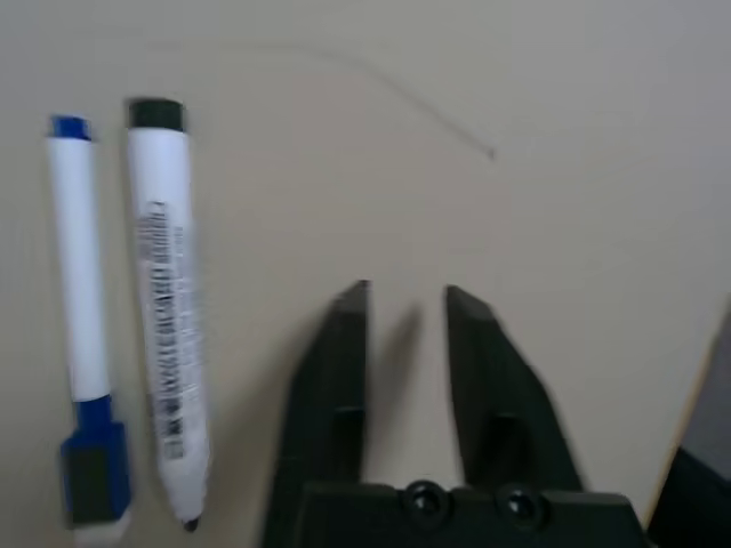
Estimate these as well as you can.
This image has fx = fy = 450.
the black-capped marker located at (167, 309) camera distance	124 millimetres.
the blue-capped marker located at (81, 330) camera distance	121 millimetres.
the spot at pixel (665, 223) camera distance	154 millimetres.
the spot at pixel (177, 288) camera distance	124 millimetres.
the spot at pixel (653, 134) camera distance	149 millimetres.
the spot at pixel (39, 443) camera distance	124 millimetres.
